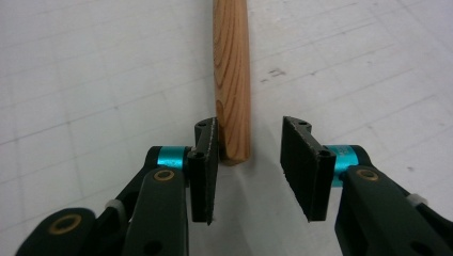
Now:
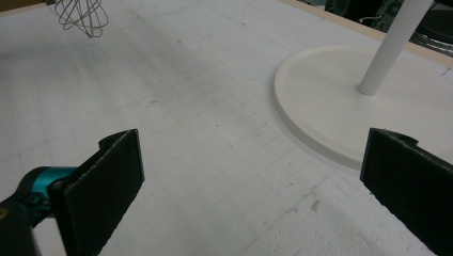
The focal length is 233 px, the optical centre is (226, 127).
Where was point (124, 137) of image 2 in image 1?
on the gripper
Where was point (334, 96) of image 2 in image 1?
out of view
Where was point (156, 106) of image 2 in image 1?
[284, 82]
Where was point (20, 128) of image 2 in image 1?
[18, 70]
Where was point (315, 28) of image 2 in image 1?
out of view
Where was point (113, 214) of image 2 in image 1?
on the gripper
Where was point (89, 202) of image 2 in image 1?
on the gripper
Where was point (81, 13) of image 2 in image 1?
out of view
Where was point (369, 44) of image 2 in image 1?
out of view
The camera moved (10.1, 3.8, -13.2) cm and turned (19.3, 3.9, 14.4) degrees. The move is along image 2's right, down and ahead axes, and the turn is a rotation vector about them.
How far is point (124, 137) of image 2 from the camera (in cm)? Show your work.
Match in image 1: it moves with the camera, so can't triangulate
Depth ≈ 8.1 cm
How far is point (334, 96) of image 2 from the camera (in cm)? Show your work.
Match in image 1: out of view, so can't triangulate
Depth ≈ 25.2 cm
